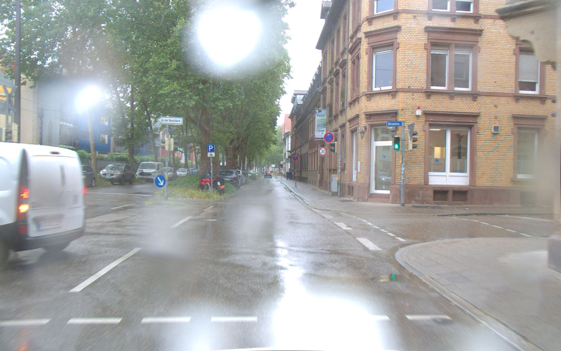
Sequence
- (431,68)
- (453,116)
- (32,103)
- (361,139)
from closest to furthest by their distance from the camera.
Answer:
(453,116) < (361,139) < (431,68) < (32,103)

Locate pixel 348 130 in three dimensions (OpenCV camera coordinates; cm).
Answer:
(350, -220, 2592)

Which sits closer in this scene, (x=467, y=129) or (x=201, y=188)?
(x=467, y=129)

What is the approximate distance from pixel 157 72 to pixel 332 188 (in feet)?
40.0

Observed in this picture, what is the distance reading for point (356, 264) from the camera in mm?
7781

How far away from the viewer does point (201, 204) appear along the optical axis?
26565mm

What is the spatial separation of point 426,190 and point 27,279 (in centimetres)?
1738

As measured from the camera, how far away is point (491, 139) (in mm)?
21388

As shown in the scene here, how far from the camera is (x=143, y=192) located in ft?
70.6

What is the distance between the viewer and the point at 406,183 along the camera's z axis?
20929 millimetres

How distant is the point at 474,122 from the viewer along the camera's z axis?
835 inches

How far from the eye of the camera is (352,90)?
2525cm

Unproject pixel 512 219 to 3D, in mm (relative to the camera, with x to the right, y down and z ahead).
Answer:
(7354, 1453, 15249)

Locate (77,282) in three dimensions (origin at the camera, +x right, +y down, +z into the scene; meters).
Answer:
(-3.28, 1.65, 7.46)

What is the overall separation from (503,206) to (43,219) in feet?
61.6

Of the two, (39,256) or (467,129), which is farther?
(467,129)

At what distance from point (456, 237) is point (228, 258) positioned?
606 cm

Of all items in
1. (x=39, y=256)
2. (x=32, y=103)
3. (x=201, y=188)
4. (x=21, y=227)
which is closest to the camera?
(x=21, y=227)

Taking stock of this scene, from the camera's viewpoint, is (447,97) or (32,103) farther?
(32,103)

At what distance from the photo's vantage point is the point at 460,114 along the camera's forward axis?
20673mm

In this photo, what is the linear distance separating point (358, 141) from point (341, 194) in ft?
12.9

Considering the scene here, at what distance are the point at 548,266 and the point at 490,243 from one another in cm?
254

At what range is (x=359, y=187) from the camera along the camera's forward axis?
73.2ft
